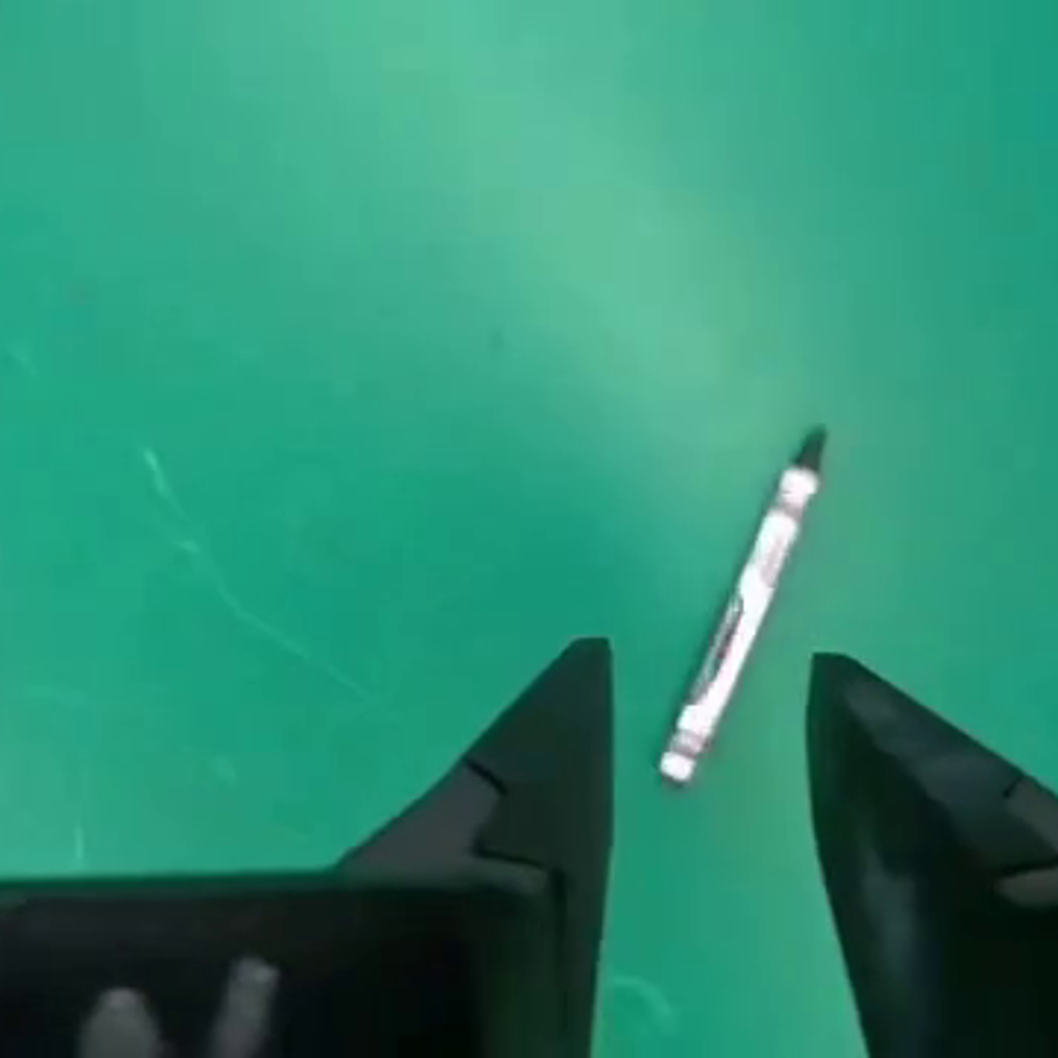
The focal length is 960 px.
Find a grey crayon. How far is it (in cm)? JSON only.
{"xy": [745, 615], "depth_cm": 21.4}
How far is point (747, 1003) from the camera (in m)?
0.217
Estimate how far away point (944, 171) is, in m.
0.210
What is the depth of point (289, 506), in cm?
21.8
